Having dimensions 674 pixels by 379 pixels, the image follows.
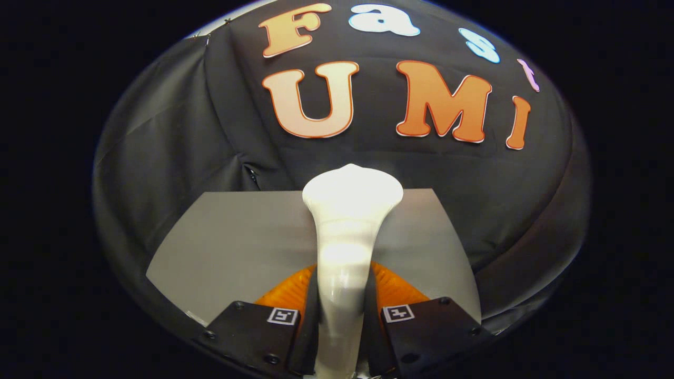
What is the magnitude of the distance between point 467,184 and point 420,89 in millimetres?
495

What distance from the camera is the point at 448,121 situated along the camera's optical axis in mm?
467

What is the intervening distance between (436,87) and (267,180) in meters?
0.916

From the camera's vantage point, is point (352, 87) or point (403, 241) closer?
point (403, 241)

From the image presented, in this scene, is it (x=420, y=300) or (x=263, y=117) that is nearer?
(x=420, y=300)

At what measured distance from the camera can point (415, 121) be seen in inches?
20.27

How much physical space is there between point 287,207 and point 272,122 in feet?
1.952

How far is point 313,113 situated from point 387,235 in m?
0.596

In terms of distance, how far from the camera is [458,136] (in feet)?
1.612

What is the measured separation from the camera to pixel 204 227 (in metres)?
0.214

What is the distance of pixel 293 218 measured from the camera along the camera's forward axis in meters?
0.225

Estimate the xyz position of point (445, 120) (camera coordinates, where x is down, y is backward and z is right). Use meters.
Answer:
(-0.296, -0.469, 0.372)

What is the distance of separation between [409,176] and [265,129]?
693 mm

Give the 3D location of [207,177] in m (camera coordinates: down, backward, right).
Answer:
(-0.073, -0.544, -0.568)

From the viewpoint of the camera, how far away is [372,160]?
2.214 feet

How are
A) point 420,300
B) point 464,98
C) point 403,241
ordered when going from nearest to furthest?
point 420,300, point 403,241, point 464,98

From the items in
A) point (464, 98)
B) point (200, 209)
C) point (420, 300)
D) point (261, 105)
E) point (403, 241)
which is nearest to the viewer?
point (420, 300)

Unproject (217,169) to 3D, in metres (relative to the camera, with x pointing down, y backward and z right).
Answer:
(-0.115, -0.599, -0.552)

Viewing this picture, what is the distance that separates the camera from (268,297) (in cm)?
7.7

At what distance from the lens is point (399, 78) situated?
417 mm

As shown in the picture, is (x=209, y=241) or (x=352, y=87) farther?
(x=352, y=87)

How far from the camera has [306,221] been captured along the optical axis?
218 millimetres

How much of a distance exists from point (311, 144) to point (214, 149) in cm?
44.8
